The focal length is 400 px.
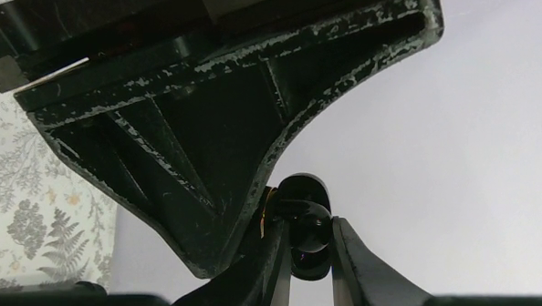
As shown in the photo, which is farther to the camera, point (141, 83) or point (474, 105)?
point (474, 105)

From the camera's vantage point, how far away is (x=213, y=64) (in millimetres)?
83

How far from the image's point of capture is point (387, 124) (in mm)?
635

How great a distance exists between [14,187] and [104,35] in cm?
48.1

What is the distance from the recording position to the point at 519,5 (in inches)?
24.33

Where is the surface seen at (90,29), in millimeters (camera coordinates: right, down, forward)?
(-37, -25, 87)

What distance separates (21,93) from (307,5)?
0.229 feet

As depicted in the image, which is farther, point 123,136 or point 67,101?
point 123,136

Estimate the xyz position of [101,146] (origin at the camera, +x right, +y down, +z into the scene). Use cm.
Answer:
(-4.8, -0.2, 11.8)

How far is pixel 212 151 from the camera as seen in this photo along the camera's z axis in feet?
0.377

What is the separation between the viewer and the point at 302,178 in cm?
15.2

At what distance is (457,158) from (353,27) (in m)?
0.601

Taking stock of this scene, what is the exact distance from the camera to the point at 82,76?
93 mm

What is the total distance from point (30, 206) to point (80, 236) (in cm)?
10.9

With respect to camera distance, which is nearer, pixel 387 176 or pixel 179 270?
pixel 387 176

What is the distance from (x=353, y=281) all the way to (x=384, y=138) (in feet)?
1.879

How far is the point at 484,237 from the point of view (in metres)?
0.577

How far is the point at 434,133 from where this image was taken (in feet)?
2.023

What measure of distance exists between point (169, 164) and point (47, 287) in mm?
535

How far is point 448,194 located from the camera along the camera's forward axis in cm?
59.8

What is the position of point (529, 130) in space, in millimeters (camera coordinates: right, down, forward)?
(409, -36, 586)

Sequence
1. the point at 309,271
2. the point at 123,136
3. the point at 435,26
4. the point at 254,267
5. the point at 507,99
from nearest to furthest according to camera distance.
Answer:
the point at 435,26
the point at 254,267
the point at 123,136
the point at 309,271
the point at 507,99

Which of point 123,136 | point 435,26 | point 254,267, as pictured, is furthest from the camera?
point 123,136
